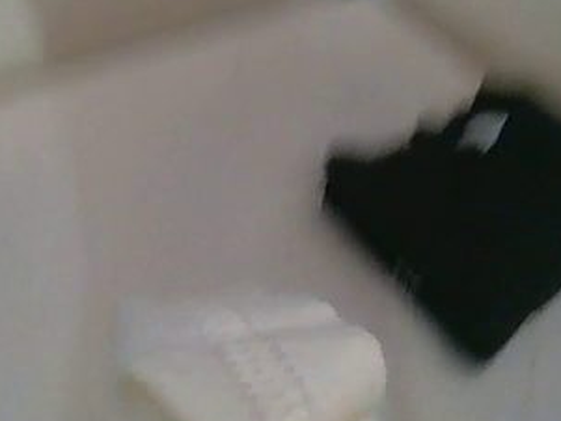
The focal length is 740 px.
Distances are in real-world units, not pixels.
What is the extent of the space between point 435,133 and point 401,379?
0.203 meters

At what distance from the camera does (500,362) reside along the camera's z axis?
1.697 ft

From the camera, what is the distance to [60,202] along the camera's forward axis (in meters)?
0.494

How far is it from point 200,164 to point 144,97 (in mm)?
78

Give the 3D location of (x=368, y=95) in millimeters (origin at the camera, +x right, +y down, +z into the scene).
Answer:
(79, -104, 666)

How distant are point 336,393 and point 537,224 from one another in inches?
19.47

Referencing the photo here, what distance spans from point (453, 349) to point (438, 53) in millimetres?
346

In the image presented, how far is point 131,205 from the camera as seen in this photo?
1.675 ft

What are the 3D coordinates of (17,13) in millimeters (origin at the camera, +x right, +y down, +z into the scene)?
(-192, -144, 526)

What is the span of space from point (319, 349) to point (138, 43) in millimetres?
586

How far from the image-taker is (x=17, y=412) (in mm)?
398

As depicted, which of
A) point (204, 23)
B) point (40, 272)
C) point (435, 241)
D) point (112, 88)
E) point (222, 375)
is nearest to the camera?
point (222, 375)

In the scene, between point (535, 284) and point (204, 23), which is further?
point (204, 23)

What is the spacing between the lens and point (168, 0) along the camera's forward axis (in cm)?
63.7

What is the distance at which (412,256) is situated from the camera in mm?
512

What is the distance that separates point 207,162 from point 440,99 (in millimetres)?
255

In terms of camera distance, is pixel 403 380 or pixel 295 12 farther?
pixel 295 12

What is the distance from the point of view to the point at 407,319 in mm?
517

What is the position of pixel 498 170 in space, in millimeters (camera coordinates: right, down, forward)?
(167, -31, 568)

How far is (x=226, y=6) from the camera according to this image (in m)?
0.706

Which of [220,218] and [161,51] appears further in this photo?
[161,51]

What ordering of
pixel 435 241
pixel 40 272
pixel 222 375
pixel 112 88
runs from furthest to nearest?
pixel 112 88
pixel 435 241
pixel 40 272
pixel 222 375

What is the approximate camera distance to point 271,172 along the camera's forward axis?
1.869ft
